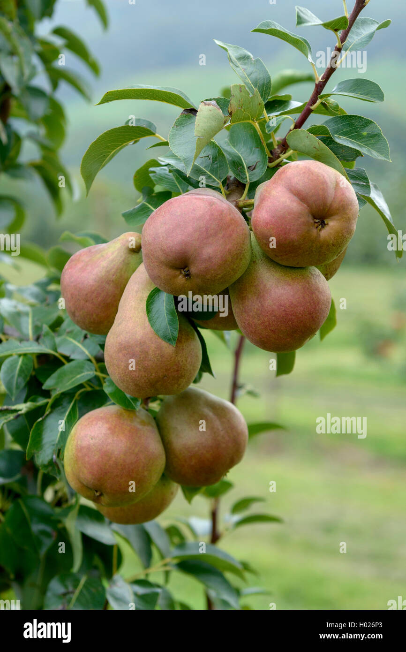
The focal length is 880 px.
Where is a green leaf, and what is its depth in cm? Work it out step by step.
Pixel: (149, 95)
Endpoints: (105, 93), (188, 98)
Size in pixels = √((188 − 105)² + (98 − 93)²) = 83 px
True size ≈ 6.1 cm
Distance = focal length × true size / size in pixels = 880 × 6.1 / 83 = 64.7 cm
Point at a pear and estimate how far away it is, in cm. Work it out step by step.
Pixel: (147, 349)
Endpoints: (125, 289), (168, 393)
Size in pixels = √((168 − 125)² + (393 − 289)²) = 113 px
True size ≈ 8.3 cm
Distance = focal length × true size / size in pixels = 880 × 8.3 / 113 = 64.6 cm
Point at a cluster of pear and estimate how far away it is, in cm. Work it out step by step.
Pixel: (206, 273)
Endpoints: (86, 497), (305, 161)
Size in pixels = √((305 − 86)² + (497 − 161)²) = 401 px
True size ≈ 29.1 cm
Distance = focal length × true size / size in pixels = 880 × 29.1 / 401 = 63.9 cm
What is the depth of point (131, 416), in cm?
68.8
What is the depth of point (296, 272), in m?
0.61
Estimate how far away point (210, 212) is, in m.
0.59
